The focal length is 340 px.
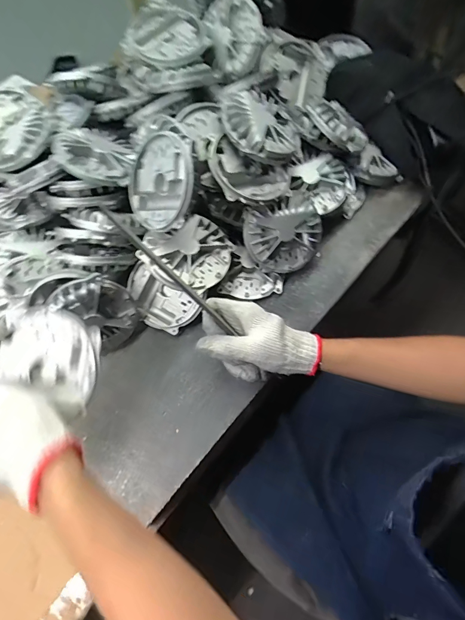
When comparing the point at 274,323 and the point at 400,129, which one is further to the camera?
the point at 400,129

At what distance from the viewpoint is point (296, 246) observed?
0.49 metres

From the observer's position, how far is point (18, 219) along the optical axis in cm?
49.5

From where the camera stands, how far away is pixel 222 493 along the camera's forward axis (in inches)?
22.47

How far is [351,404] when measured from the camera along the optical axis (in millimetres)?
570

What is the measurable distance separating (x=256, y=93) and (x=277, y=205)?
15.1 cm

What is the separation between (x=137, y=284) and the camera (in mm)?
490

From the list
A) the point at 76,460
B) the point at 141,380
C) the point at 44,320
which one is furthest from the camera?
the point at 141,380

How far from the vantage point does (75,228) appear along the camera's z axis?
453 millimetres

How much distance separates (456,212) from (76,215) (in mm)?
1402

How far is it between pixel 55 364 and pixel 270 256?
0.984 feet

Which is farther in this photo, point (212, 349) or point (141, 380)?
point (141, 380)

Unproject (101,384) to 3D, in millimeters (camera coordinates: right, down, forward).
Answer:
(-176, 101, 463)

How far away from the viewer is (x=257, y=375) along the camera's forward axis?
42.2cm

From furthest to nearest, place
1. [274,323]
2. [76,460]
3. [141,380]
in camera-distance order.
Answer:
1. [141,380]
2. [274,323]
3. [76,460]

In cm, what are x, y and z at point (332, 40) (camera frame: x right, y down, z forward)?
(19.1, -51.7, 66.2)

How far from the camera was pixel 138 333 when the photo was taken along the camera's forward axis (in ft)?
1.59

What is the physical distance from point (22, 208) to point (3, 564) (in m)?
0.50

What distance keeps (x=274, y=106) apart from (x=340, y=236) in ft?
0.70

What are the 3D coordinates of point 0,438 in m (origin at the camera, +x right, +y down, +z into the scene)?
(-0.193, 0.108, 0.288)

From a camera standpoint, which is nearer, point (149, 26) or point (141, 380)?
point (141, 380)

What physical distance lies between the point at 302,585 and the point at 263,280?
43.3cm

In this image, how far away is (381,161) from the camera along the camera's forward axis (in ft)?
1.81
